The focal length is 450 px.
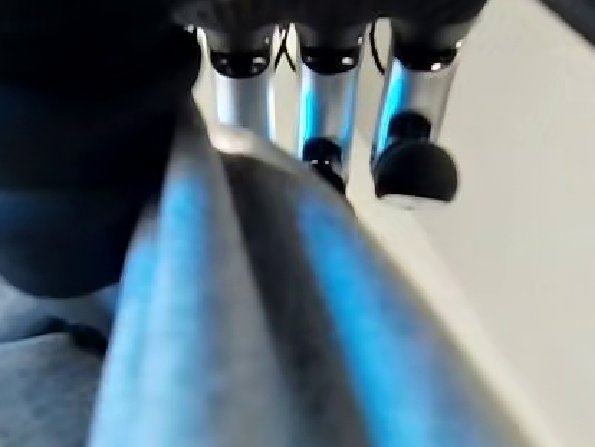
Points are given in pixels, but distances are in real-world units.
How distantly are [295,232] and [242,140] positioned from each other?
0.113 feet

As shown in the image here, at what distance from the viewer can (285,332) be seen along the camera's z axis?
68 mm

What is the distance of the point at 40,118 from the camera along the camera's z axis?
0.191ft

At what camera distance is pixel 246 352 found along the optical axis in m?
0.060

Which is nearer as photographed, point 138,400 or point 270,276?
point 138,400

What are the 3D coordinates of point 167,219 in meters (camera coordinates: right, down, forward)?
(-0.021, -0.001, 0.072)

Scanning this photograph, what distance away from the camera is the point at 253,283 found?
0.073 m

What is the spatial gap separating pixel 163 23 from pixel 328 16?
36 mm

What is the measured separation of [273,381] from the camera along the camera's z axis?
6.0cm

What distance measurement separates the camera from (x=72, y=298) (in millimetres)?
93

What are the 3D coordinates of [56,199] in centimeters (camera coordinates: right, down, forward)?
(-3.8, -0.4, 6.9)

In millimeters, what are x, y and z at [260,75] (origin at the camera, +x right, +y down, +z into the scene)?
(-11, -45, 140)

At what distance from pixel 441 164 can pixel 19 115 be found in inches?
4.48

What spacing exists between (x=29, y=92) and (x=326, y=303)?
0.162ft

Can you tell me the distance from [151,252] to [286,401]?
0.031 m

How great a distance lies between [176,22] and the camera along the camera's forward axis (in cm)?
6.6

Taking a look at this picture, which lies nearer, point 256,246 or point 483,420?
point 483,420

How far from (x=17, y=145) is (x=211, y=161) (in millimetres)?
31

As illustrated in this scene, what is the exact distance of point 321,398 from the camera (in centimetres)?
6.1

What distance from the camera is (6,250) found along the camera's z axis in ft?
0.241
